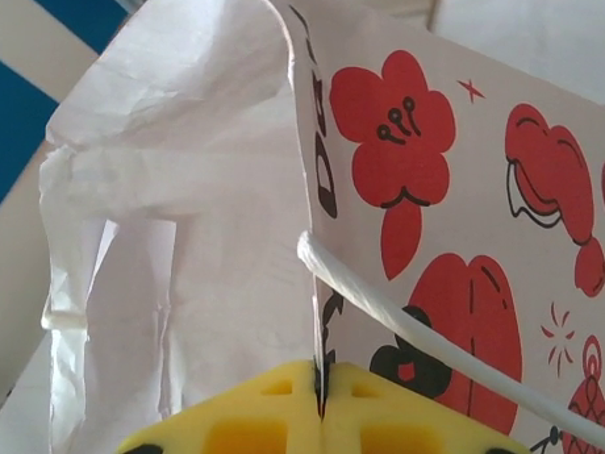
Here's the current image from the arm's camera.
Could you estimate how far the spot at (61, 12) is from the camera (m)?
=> It's 0.806 meters away.
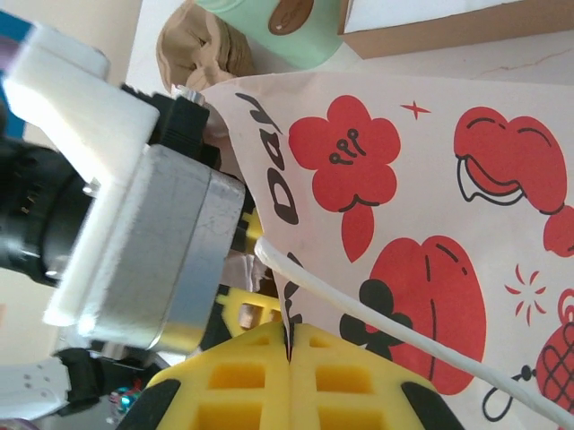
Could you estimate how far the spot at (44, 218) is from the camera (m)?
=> It's 0.134 meters away.
